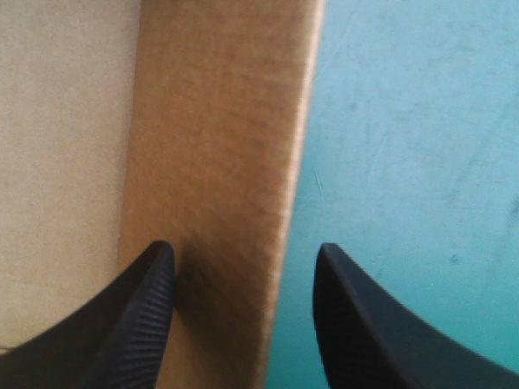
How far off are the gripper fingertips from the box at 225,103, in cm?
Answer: 4.9 centimeters
